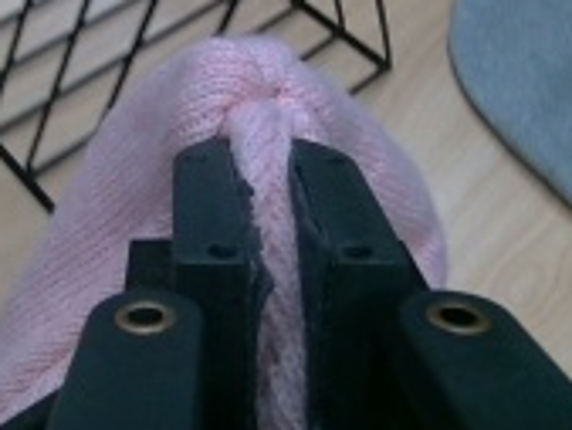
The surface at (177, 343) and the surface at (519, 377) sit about 1.2 inches from each other.
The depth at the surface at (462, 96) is 15.7 inches.
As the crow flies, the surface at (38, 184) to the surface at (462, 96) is 8.8 inches.
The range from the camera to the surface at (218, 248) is 3.2 inches.
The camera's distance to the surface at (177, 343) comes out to 2.6 inches.
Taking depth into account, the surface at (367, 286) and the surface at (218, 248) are 0.6 inches apart.
